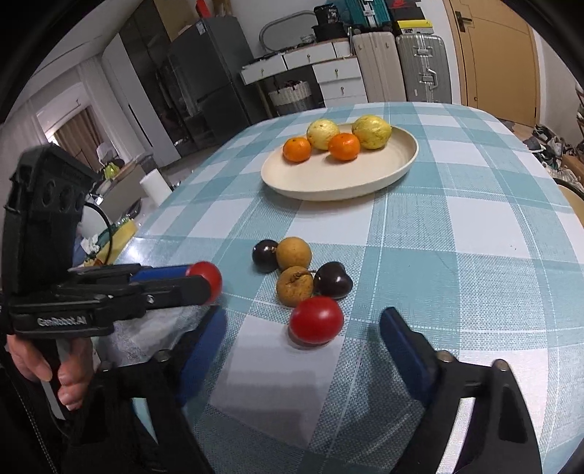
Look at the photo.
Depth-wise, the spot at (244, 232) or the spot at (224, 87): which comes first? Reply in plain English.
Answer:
Closer: the spot at (244, 232)
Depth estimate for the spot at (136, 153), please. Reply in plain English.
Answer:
It's roughly 236.2 centimeters from the lens.
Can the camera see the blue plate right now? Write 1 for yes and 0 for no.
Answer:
0
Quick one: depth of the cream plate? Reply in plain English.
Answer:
Roughly 24.7 centimeters.
